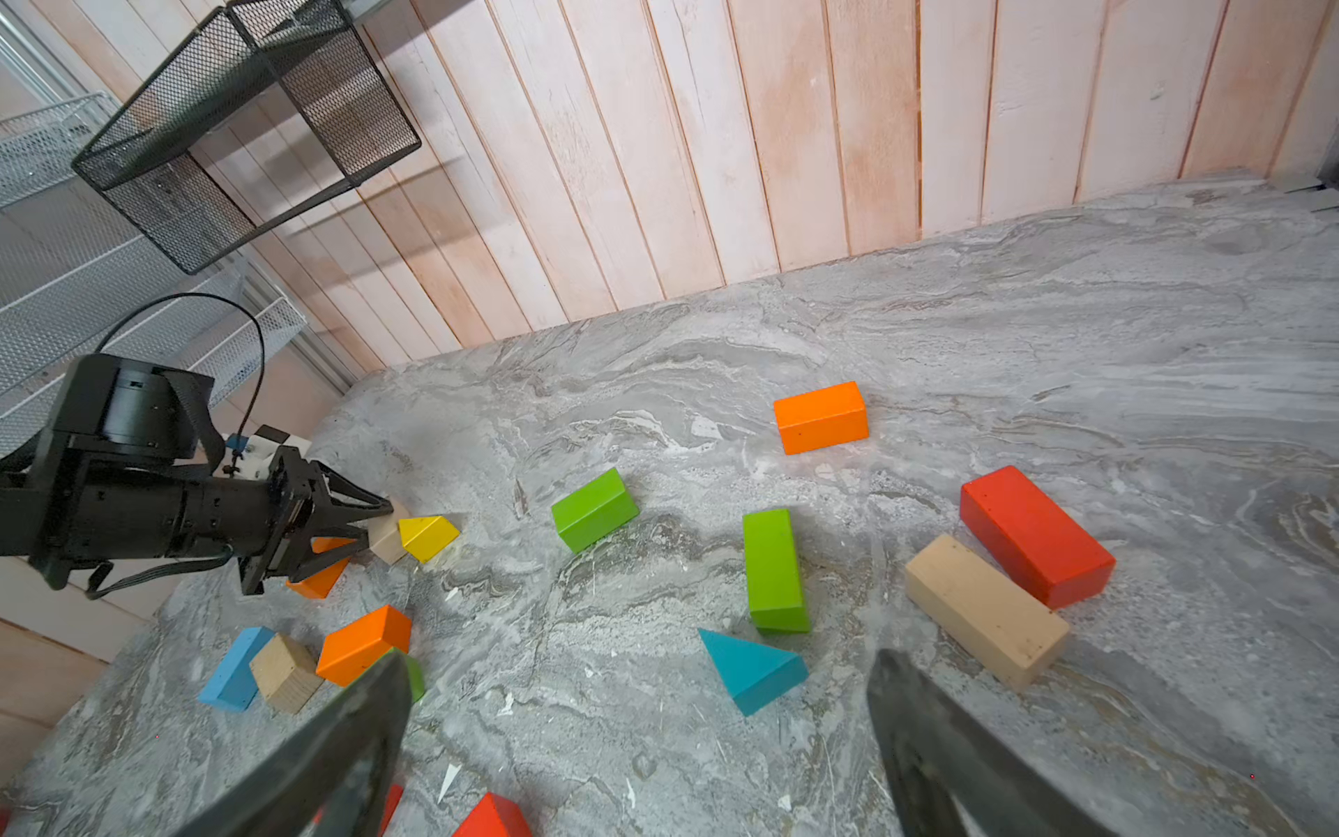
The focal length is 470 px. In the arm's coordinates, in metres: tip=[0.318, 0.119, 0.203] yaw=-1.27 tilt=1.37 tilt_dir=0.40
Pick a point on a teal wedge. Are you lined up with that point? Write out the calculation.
Teal wedge: at (754, 669)
Where the gripper would land if lowered vertically: below the picture
Error right in the picture ~ -0.007 m
Error up in the picture ~ 0.066 m
Picture right, in the arm's axes = (cos(yaw), sin(yaw)) = (cos(-1.27), sin(-1.27)) = (0.296, -0.955)
Picture up, in the arm's axes = (-sin(yaw), cos(yaw)) = (0.955, 0.296)
Move = error right * picture right + error up * picture up = -0.007 * (0.296, -0.955) + 0.066 * (0.955, 0.296) = (0.061, 0.026) m
New position = tip + move = (0.318, 0.119) + (0.061, 0.026) = (0.379, 0.145) m
Distance to move = sqrt(0.061**2 + 0.026**2) = 0.066 m
Lined up (within 0.02 m)? 0.066 >= 0.02, so no
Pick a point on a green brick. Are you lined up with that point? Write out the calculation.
Green brick: at (775, 569)
Where the gripper would land if lowered vertically: below the picture
Error right in the picture ~ 0.014 m
Error up in the picture ~ 0.114 m
Picture right, in the arm's axes = (cos(yaw), sin(yaw)) = (cos(-1.27), sin(-1.27)) = (0.296, -0.955)
Picture up, in the arm's axes = (-sin(yaw), cos(yaw)) = (0.955, 0.296)
Move = error right * picture right + error up * picture up = 0.014 * (0.296, -0.955) + 0.114 * (0.955, 0.296) = (0.113, 0.020) m
New position = tip + move = (0.318, 0.119) + (0.113, 0.020) = (0.431, 0.139) m
Distance to move = sqrt(0.113**2 + 0.020**2) = 0.115 m
Lined up (within 0.02 m)? 0.115 >= 0.02, so no
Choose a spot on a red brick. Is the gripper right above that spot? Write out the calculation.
Red brick: at (1035, 536)
Where the gripper would land if lowered vertically: below the picture
Error right in the picture ~ 0.139 m
Error up in the picture ~ 0.101 m
Picture right, in the arm's axes = (cos(yaw), sin(yaw)) = (cos(-1.27), sin(-1.27)) = (0.296, -0.955)
Picture up, in the arm's axes = (-sin(yaw), cos(yaw)) = (0.955, 0.296)
Move = error right * picture right + error up * picture up = 0.139 * (0.296, -0.955) + 0.101 * (0.955, 0.296) = (0.138, -0.103) m
New position = tip + move = (0.318, 0.119) + (0.138, -0.103) = (0.456, 0.016) m
Distance to move = sqrt(0.138**2 + (-0.103)**2) = 0.172 m
Lined up (within 0.02 m)? 0.172 >= 0.02, so no
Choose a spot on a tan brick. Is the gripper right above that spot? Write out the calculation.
Tan brick: at (985, 613)
Where the gripper would land if lowered vertically: below the picture
Error right in the picture ~ 0.103 m
Error up in the picture ~ 0.072 m
Picture right, in the arm's axes = (cos(yaw), sin(yaw)) = (cos(-1.27), sin(-1.27)) = (0.296, -0.955)
Picture up, in the arm's axes = (-sin(yaw), cos(yaw)) = (0.955, 0.296)
Move = error right * picture right + error up * picture up = 0.103 * (0.296, -0.955) + 0.072 * (0.955, 0.296) = (0.099, -0.077) m
New position = tip + move = (0.318, 0.119) + (0.099, -0.077) = (0.417, 0.042) m
Distance to move = sqrt(0.099**2 + (-0.077)**2) = 0.125 m
Lined up (within 0.02 m)? 0.125 >= 0.02, so no
